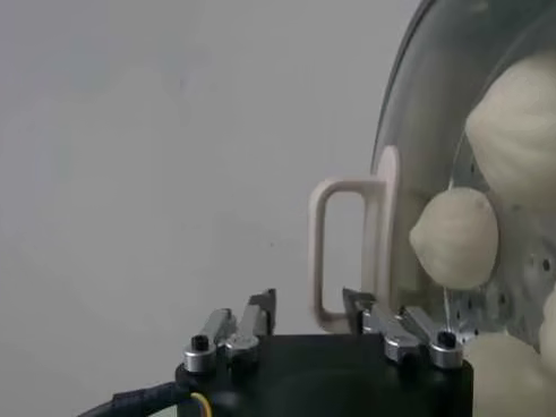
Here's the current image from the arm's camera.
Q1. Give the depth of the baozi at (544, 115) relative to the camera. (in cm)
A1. Roughly 16.7 centimeters.

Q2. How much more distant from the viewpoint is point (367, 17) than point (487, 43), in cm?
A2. Roughly 26.9 centimeters.

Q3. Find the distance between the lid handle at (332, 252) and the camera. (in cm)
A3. Roughly 54.7 centimeters.

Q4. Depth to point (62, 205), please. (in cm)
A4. Roughly 54.4 centimeters.

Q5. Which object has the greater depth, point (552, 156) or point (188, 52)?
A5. Point (188, 52).

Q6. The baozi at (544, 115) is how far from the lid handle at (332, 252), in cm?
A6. Roughly 39.8 centimeters.

